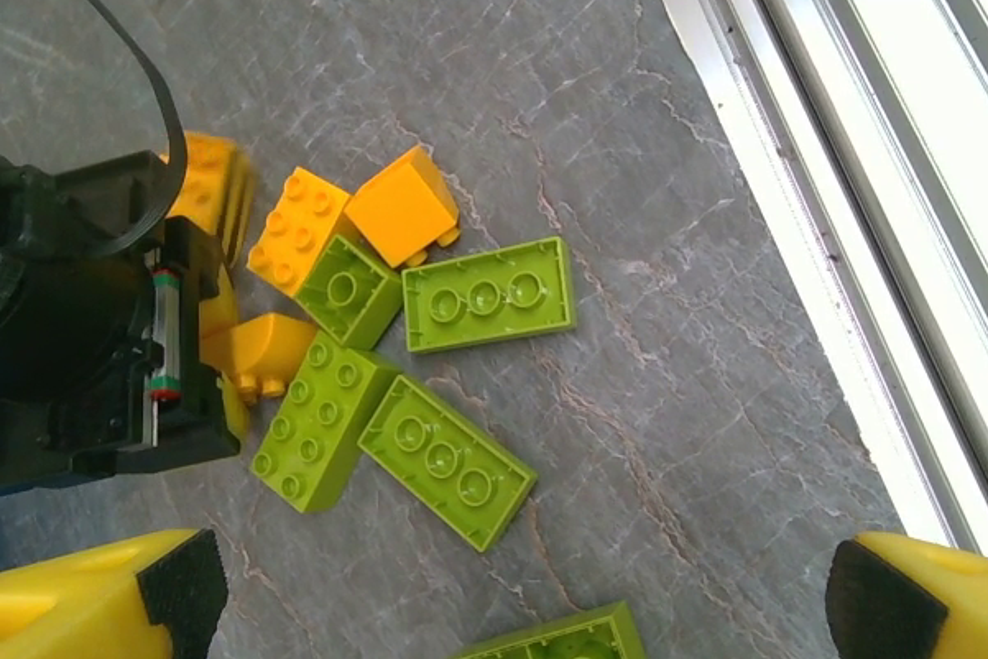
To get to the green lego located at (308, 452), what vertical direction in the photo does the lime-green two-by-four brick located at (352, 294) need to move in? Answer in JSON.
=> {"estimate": "down"}
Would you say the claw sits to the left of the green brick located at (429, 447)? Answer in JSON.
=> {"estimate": false}
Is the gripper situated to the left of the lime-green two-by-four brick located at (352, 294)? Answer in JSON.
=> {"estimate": false}
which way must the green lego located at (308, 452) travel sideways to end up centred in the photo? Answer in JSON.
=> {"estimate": "right"}
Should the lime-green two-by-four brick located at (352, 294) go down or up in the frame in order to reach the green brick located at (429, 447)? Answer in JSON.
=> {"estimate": "down"}
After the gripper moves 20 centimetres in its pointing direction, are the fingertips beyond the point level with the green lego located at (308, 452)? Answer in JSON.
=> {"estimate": true}
